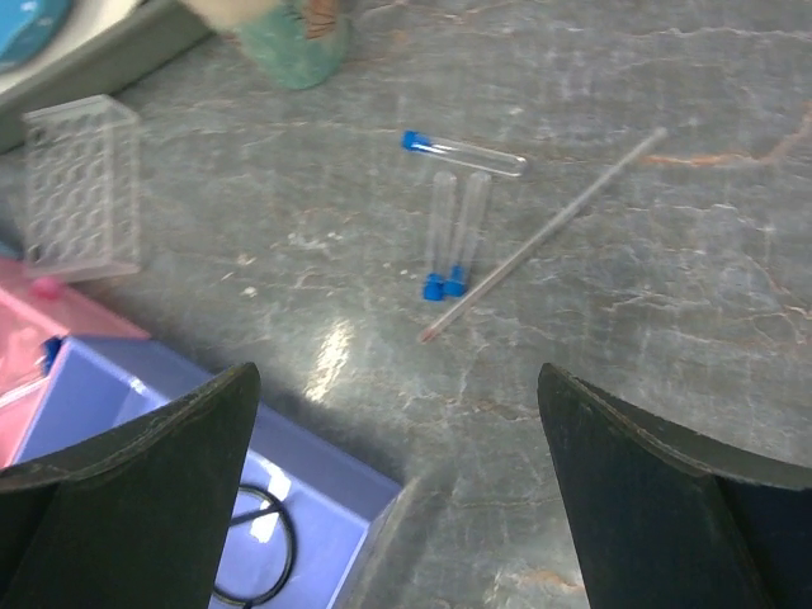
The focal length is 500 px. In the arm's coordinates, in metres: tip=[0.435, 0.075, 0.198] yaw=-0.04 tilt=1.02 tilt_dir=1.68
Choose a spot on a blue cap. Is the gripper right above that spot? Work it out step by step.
Blue cap: pixel (433, 291)
Spot straight below the gripper: (463, 375)
Gap right in the picture ≈ -0.017 m
Gap up in the picture ≈ 0.054 m
Picture right, in the arm's axes = (cos(yaw), sin(yaw)) = (cos(-0.04), sin(-0.04)) = (0.999, -0.040)
Picture up, in the arm's axes = (-sin(yaw), cos(yaw)) = (0.040, 0.999)
Move = gap right × picture right + gap up × picture up = -0.017 × (0.999, -0.040) + 0.054 × (0.040, 0.999) = (-0.015, 0.055) m
New position = tip + move = (0.435, 0.075) + (-0.015, 0.055) = (0.420, 0.130) m
Distance to move = √((-0.015)² + 0.055²) = 0.057 m
Lined up (within 0.02 m)? 0.057 ≥ 0.02, so no
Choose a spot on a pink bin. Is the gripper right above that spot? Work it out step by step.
Pink bin: pixel (41, 320)
Spot straight below the gripper: (463, 375)
Gap right in the picture ≈ -0.263 m
Gap up in the picture ≈ 0.036 m
Picture right, in the arm's axes = (cos(yaw), sin(yaw)) = (cos(-0.04), sin(-0.04)) = (0.999, -0.040)
Picture up, in the arm's axes = (-sin(yaw), cos(yaw)) = (0.040, 0.999)
Move = gap right × picture right + gap up × picture up = -0.263 × (0.999, -0.040) + 0.036 × (0.040, 0.999) = (-0.261, 0.046) m
New position = tip + move = (0.435, 0.075) + (-0.261, 0.046) = (0.174, 0.121) m
Distance to move = √((-0.261)² + 0.046²) = 0.265 m
Lined up (within 0.02 m)? 0.265 ≥ 0.02, so no
